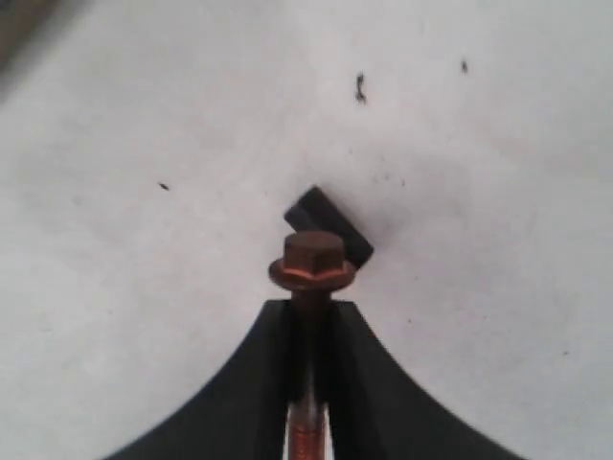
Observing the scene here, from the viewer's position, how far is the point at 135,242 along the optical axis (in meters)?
0.192

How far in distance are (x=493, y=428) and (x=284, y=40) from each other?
179 mm

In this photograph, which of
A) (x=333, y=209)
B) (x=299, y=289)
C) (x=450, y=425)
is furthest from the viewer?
(x=333, y=209)

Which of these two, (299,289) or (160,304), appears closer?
(299,289)

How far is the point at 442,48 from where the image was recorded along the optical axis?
0.191 metres

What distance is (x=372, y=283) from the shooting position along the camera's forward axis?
194mm

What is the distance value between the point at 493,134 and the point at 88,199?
6.52 inches

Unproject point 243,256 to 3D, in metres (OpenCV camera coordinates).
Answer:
(-0.026, 0.019, 0.194)

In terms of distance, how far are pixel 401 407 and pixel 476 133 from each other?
0.146 metres

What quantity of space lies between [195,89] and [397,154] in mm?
86

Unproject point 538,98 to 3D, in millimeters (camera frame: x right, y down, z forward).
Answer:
(93, -45, 193)

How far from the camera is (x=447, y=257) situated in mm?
195

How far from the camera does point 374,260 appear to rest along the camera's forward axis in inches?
7.65

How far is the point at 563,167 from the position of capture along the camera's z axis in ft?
0.637

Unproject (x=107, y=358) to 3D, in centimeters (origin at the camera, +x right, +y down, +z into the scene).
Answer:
(-8.1, 6.0, 19.3)

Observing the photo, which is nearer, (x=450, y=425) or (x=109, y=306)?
(x=450, y=425)

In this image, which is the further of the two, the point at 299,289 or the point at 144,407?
the point at 144,407

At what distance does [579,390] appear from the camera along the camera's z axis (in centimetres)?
19.6

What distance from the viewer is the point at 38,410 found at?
0.191m

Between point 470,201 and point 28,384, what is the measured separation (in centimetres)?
19.3

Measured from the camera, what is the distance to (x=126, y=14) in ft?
0.621

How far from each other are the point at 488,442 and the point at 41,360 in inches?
7.29

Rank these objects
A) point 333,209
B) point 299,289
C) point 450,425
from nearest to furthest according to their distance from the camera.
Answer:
1. point 450,425
2. point 299,289
3. point 333,209
